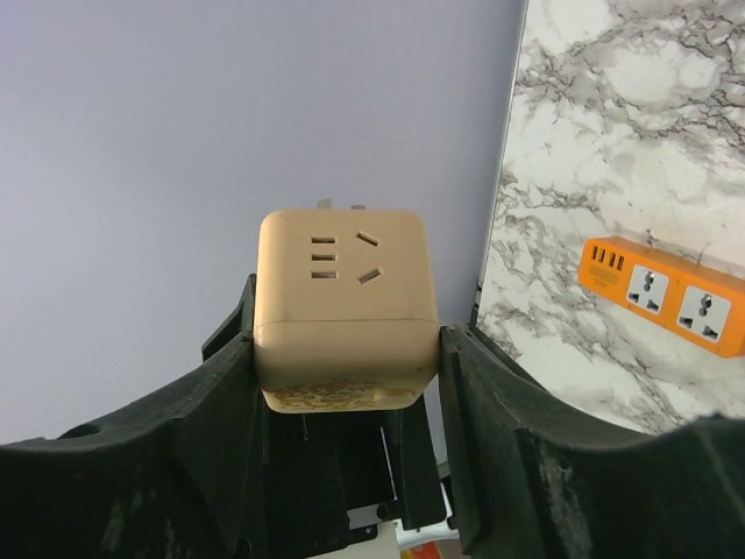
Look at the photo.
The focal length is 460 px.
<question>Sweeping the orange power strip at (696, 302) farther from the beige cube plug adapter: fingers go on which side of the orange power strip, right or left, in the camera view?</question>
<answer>left</answer>
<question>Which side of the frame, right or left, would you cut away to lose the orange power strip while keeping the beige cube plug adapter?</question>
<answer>right</answer>
